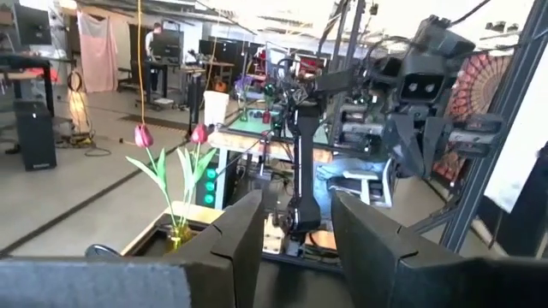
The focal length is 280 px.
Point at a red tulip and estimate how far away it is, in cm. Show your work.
Position in the image: (143, 137)
Opposite edges: (143, 124), (143, 147)
Size in the image = 147 - 124 = 23 px
True size ~ 4.7 cm
Distance = focal length * true size / size in the image = 280 * 4.7 / 23 = 57.2 cm
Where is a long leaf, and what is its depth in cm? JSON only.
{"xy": [139, 165], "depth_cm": 58.2}
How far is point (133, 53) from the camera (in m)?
5.271
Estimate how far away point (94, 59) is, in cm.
497.5
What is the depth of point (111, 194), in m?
2.587
